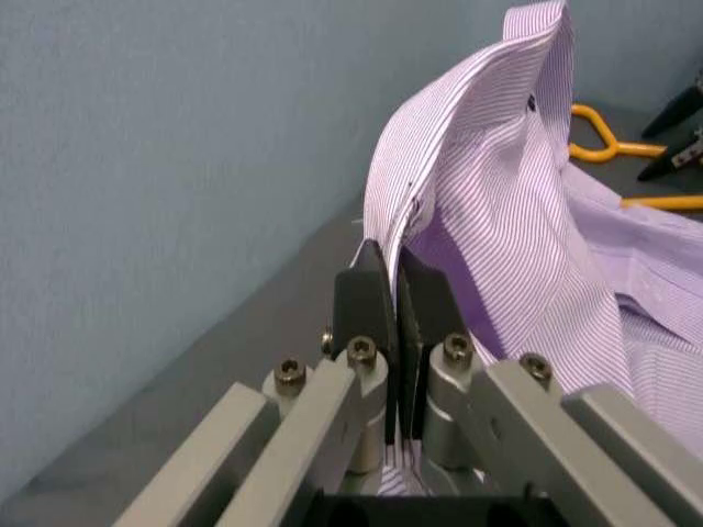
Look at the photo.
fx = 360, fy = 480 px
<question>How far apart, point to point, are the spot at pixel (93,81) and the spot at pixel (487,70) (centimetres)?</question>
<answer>Best guess: 33.0 cm.</answer>
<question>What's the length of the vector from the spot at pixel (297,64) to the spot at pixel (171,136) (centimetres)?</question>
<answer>It's about 15.9 cm.</answer>
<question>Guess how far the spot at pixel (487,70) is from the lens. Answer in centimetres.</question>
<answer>About 14.2 cm.</answer>
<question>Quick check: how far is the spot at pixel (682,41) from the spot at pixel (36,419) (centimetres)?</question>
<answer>83.8 cm</answer>
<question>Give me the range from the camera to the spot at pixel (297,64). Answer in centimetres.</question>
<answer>Maybe 42.6 cm.</answer>
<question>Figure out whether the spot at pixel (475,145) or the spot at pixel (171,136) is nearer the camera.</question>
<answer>It's the spot at pixel (475,145).</answer>
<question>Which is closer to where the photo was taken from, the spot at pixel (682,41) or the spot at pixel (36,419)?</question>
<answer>The spot at pixel (36,419), I think.</answer>
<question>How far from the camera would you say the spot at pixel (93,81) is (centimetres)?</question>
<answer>The depth is 30.6 cm.</answer>
